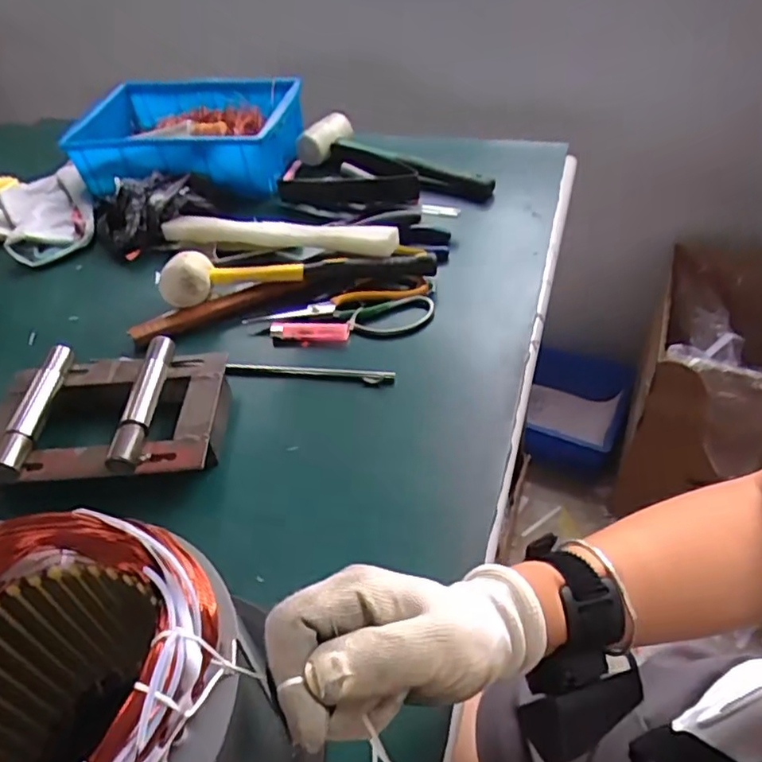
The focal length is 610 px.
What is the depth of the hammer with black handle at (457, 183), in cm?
80.0
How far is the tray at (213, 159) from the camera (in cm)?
86.9
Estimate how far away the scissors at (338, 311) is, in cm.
61.2
